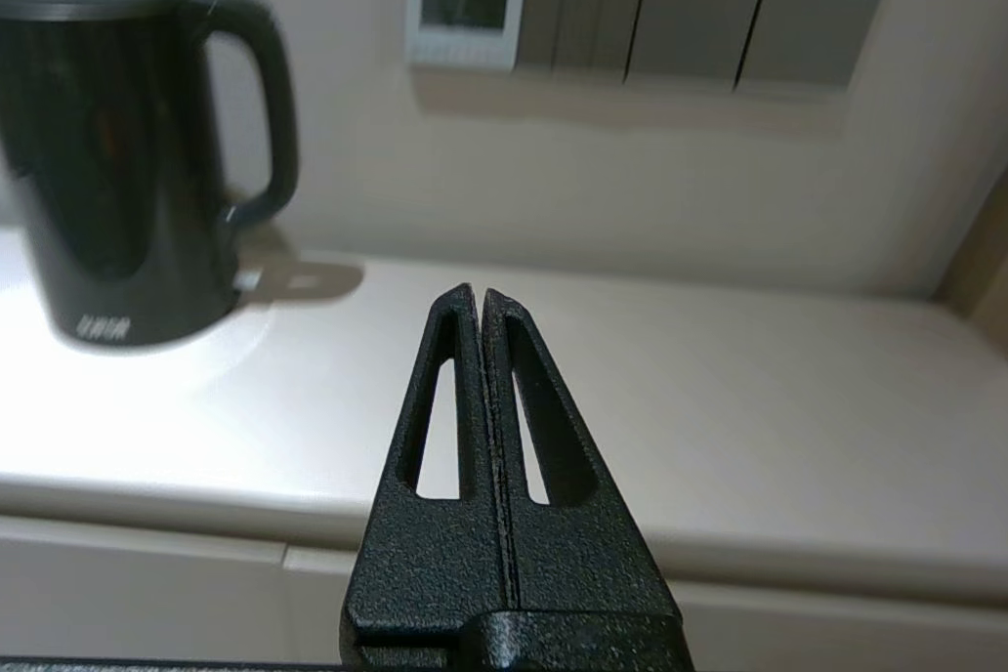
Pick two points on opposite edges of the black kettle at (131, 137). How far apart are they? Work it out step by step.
Actual size ≈ 18.3 cm
Opposite edges: (9, 177), (291, 86)
Apparent size = sqrt((291 - 9)^2 + (177 - 86)^2) = 296 px
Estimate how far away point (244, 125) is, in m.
0.541
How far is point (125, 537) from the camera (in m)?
0.376
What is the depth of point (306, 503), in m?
0.357
